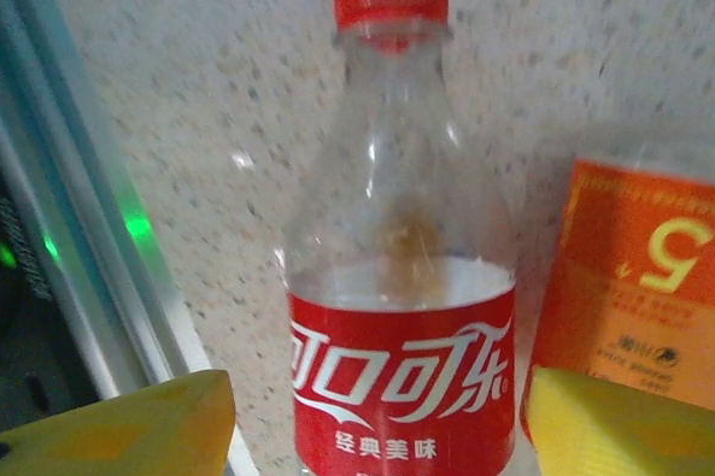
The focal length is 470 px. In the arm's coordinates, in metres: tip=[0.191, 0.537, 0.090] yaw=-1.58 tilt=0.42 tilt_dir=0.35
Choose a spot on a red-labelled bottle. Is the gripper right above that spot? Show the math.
Red-labelled bottle: pixel (402, 321)
Going straight down, the gripper lands at: (388, 369)
Gap right in the picture ≈ 0.003 m
Gap up in the picture ≈ 0.010 m
Picture right, in the arm's axes = (cos(yaw), sin(yaw)) = (cos(-1.58), sin(-1.58)) = (-0.009, -1.000)
Picture up, in the arm's axes = (-sin(yaw), cos(yaw)) = (1.000, -0.009)
Move = gap right × picture right + gap up × picture up = 0.003 × (-0.009, -1.000) + 0.010 × (1.000, -0.009) = (0.010, -0.003) m
Target = tip + move = (0.191, 0.537) + (0.010, -0.003) = (0.201, 0.534) m
Length of the move = √(0.010² + (-0.003)²) = 0.010 m
Lined up (within 0.02 m)? 0.010 < 0.02, so yes
